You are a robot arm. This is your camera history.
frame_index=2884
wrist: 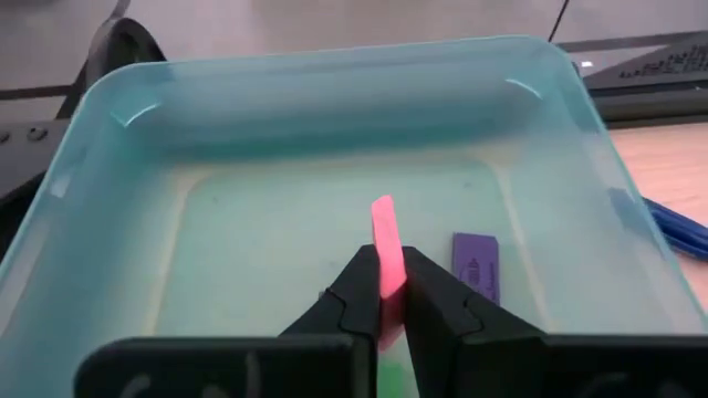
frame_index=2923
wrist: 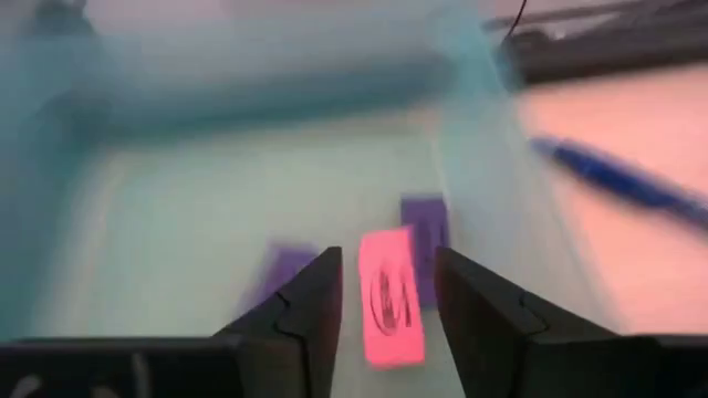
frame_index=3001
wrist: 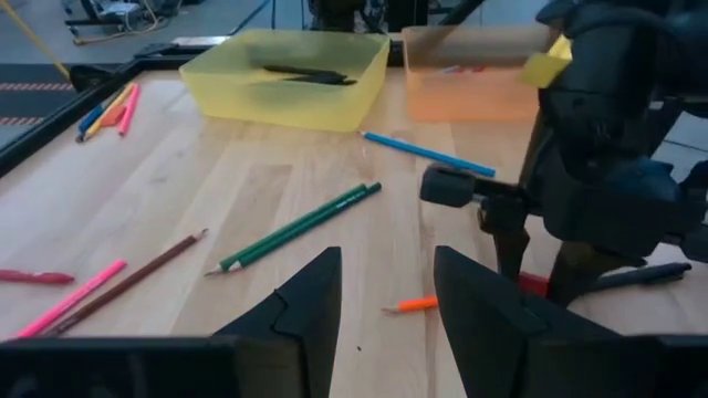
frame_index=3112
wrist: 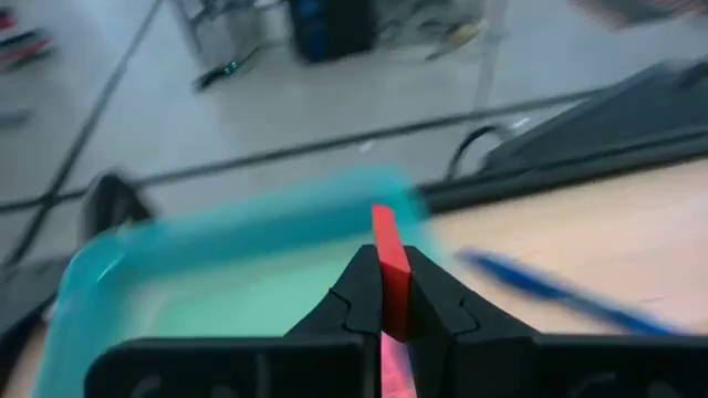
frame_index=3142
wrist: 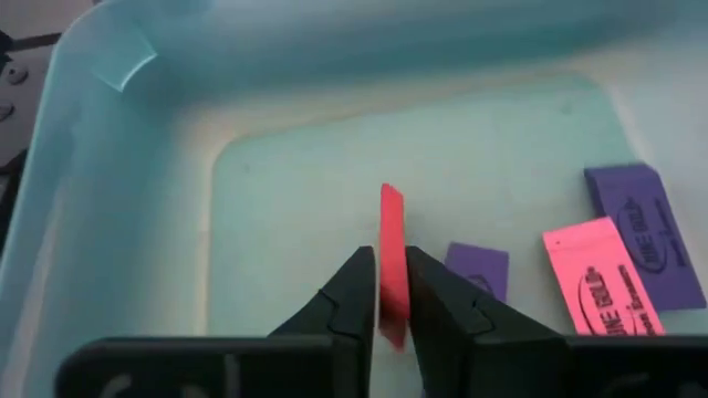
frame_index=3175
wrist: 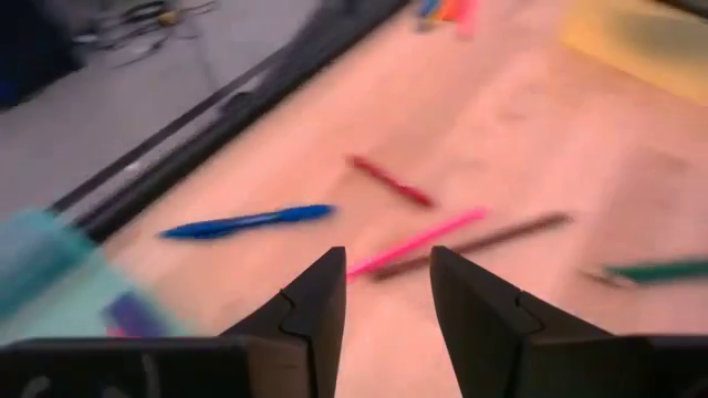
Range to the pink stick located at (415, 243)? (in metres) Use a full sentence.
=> The camera is separated from the pink stick located at (415, 243) by 0.269 meters.
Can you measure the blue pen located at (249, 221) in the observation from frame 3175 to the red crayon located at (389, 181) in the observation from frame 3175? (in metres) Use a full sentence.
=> The distance from the blue pen located at (249, 221) in the observation from frame 3175 to the red crayon located at (389, 181) in the observation from frame 3175 is 0.119 meters.
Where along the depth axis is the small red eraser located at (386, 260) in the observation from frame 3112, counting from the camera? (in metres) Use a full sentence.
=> The small red eraser located at (386, 260) in the observation from frame 3112 appears at a camera distance of 0.094 meters.
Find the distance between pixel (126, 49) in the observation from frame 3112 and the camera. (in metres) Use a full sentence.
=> Pixel (126, 49) in the observation from frame 3112 has a depth from the camera of 2.612 meters.
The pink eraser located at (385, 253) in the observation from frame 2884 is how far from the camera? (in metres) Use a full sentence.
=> The pink eraser located at (385, 253) in the observation from frame 2884 sits 0.097 meters from the camera.
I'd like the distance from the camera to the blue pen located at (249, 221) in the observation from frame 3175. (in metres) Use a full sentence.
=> The scene depth at the blue pen located at (249, 221) in the observation from frame 3175 is 0.284 meters.
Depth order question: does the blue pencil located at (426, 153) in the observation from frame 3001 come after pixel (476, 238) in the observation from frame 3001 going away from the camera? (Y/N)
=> Y
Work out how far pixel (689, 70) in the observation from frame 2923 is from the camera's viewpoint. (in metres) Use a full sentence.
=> Seen from the camera, pixel (689, 70) in the observation from frame 2923 lies at a depth of 0.199 meters.
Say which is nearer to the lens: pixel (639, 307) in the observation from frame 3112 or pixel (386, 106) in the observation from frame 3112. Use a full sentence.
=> Of pixel (386, 106) in the observation from frame 3112 and pixel (639, 307) in the observation from frame 3112, the one nearer the lens is pixel (639, 307) in the observation from frame 3112.
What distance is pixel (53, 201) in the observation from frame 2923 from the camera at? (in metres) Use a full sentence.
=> Pixel (53, 201) in the observation from frame 2923 lies at roughly 0.157 meters from the camera.
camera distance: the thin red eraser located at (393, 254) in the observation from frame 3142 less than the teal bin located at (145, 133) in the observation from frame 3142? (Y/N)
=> Y
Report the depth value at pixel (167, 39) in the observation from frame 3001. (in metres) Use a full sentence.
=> Looking through the camera, pixel (167, 39) in the observation from frame 3001 is about 3.440 meters away.
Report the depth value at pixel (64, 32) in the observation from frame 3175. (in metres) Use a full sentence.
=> The distance from the camera to pixel (64, 32) in the observation from frame 3175 comes out to 1.839 meters.
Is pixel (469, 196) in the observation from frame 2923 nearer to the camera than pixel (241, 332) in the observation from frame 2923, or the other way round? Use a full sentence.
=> Weighing pixel (241, 332) in the observation from frame 2923 against pixel (469, 196) in the observation from frame 2923 for camera distance, the nearer is pixel (241, 332) in the observation from frame 2923.
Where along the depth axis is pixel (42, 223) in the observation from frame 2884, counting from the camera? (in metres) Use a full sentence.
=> Pixel (42, 223) in the observation from frame 2884 appears at a camera distance of 0.124 meters.
